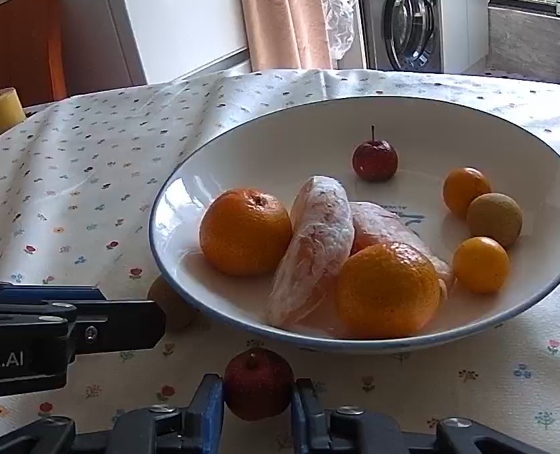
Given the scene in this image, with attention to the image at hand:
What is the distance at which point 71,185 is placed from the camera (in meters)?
0.37

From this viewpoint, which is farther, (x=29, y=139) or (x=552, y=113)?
(x=29, y=139)

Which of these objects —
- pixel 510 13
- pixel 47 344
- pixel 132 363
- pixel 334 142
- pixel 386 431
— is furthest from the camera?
pixel 510 13

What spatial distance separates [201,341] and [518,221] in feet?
0.52

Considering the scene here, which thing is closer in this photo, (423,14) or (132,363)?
(132,363)

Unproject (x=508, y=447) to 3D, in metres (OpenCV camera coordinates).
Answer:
(0.040, 0.037, 0.074)

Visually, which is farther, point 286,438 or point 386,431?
point 286,438

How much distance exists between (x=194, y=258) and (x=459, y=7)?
7.701 ft

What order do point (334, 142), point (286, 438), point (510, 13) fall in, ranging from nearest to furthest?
1. point (286, 438)
2. point (334, 142)
3. point (510, 13)

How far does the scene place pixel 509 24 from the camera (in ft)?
7.87

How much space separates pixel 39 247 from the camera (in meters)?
0.29

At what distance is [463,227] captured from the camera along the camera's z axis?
0.810 ft

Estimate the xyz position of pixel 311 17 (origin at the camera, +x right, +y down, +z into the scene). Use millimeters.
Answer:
(88, -568, 1265)

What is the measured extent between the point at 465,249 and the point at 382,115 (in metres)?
0.14

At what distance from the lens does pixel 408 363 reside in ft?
0.62

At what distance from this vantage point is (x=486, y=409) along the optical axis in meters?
0.17

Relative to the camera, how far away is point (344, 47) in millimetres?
1499

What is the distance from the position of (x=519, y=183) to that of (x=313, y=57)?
1168 millimetres

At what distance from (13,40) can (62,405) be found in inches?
45.04

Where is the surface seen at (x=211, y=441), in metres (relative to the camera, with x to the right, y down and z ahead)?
(-0.014, 0.043, 0.094)

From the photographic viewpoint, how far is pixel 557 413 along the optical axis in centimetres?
15.8

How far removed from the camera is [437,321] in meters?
0.19

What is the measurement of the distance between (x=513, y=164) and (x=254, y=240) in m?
0.15
